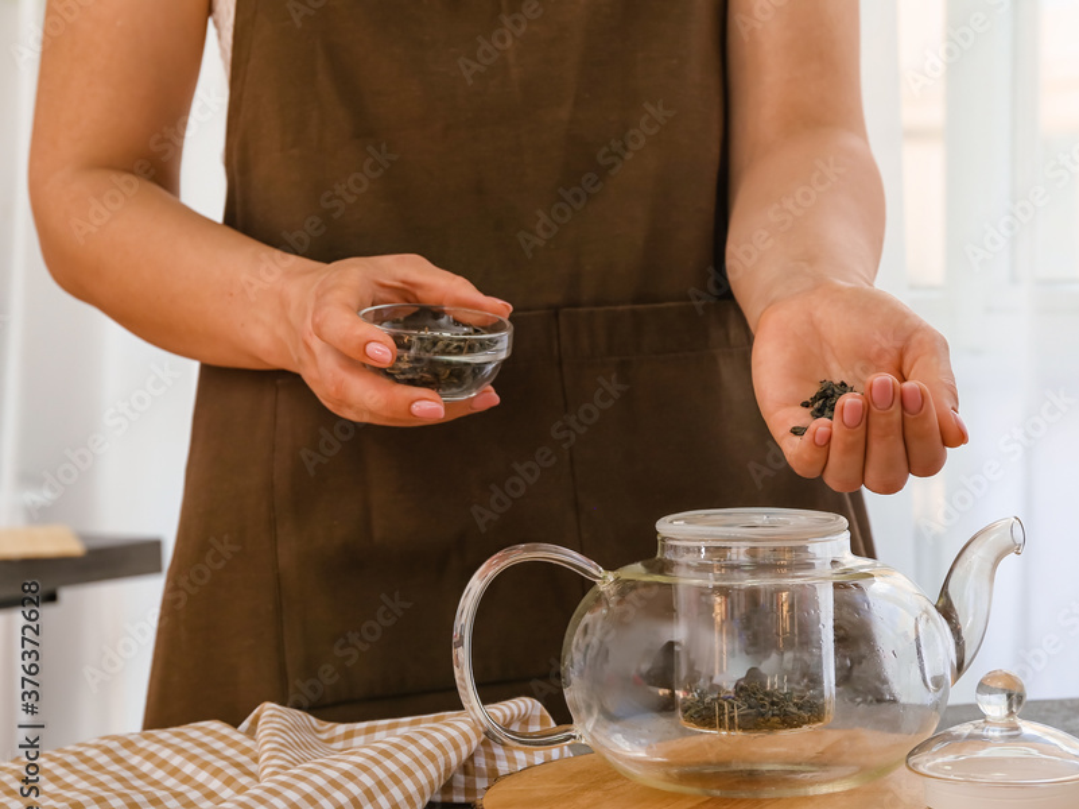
Quick one: the small glass bowl nearer the lens than the glass teapot?
no
what is distance of the teapot lid at 1004,744 to the camera
(in inches)
31.1 in
what is distance of the surface at 488,161 to the camera
(in inches)
44.8 in
what depth is the surface at 434,696 at
(in inches)
43.9 in
How far off is the glass teapot at 753,654 from the small glass bowl at 442,347? (in inches)
11.1 in
What's the depth of the surface at 418,166 in this frame? (in inches)
44.7 in
